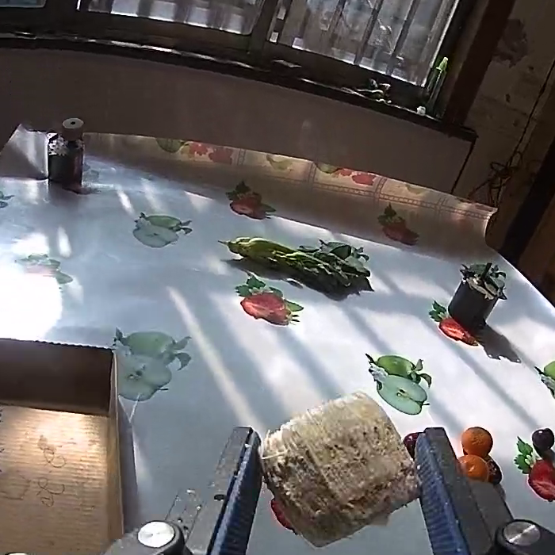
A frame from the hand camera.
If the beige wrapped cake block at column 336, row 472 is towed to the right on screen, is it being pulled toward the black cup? yes
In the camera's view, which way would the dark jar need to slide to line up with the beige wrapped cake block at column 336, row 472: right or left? right
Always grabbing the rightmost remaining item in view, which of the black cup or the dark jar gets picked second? the dark jar
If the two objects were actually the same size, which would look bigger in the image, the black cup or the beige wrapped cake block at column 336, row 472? the beige wrapped cake block
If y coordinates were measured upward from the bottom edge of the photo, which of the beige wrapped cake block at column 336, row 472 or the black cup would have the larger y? the black cup
